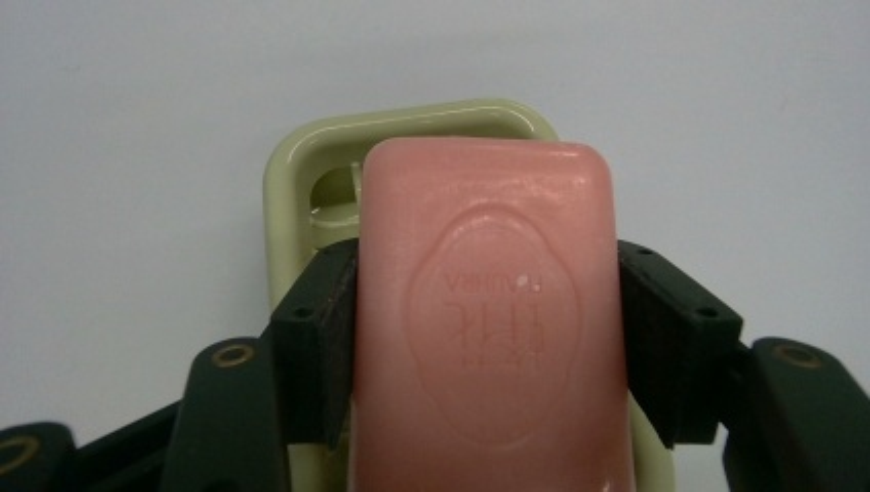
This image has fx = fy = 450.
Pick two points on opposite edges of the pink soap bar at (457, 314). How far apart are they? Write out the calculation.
Actual span ≈ 4.5 cm
Edges: (358, 314), (618, 314)
Span in the image = 618 - 358 = 260 px
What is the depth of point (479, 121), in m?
0.13
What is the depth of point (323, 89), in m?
0.17
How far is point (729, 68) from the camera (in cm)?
18.4
